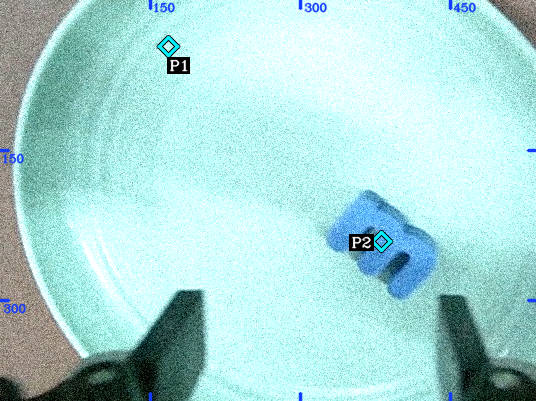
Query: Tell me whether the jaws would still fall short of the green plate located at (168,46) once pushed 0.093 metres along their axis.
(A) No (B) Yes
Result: (A) No
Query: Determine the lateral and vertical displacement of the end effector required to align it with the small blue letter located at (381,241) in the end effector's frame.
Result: 0.018 metres right / 0.015 metres up
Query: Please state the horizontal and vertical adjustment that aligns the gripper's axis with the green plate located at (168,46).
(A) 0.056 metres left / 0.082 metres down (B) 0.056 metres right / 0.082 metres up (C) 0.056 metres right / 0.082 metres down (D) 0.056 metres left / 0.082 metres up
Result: (D) 0.056 metres left / 0.082 metres up
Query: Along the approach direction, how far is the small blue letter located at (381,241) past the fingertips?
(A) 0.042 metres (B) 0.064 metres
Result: (A) 0.042 metres
